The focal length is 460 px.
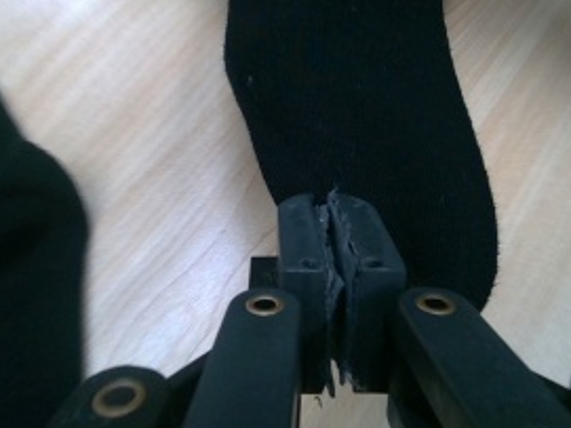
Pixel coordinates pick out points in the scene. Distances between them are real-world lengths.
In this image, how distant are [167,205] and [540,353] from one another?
13.7 cm

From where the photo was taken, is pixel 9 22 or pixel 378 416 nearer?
pixel 378 416

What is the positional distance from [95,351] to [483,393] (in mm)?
123

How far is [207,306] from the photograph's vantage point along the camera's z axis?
0.151 metres

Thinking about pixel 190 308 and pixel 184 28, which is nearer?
pixel 190 308

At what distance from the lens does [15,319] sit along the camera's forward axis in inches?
5.60

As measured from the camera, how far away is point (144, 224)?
0.529ft

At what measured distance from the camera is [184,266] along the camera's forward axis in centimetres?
15.6

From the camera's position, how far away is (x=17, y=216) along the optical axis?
153 mm

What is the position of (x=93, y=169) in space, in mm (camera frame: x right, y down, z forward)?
(-72, -17, 169)

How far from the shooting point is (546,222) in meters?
0.174

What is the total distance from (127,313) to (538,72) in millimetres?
200

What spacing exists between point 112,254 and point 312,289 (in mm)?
99

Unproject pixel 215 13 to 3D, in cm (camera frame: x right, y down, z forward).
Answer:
(-3.2, -9.2, 20.7)

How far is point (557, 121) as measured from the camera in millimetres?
195

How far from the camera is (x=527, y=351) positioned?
6.02 inches

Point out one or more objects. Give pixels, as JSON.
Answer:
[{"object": "sock", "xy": [344, 91]}]

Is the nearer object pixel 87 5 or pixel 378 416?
pixel 378 416
